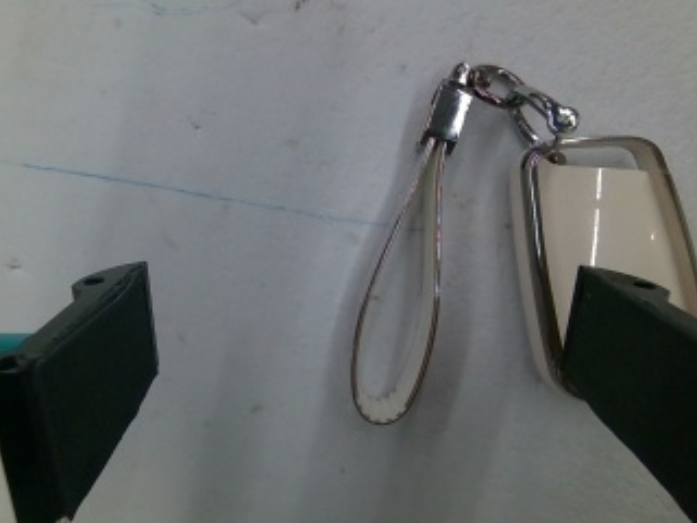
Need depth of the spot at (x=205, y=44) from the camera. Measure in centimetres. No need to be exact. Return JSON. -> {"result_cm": 14}
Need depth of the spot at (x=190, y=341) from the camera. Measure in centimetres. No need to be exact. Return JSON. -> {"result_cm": 14}
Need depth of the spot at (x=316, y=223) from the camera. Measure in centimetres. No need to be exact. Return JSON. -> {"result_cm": 14}
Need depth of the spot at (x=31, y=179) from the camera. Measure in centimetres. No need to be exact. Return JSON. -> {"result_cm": 14}
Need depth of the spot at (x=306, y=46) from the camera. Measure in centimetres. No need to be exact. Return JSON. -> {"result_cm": 14}
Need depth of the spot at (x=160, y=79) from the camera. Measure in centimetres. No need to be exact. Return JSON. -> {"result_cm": 14}
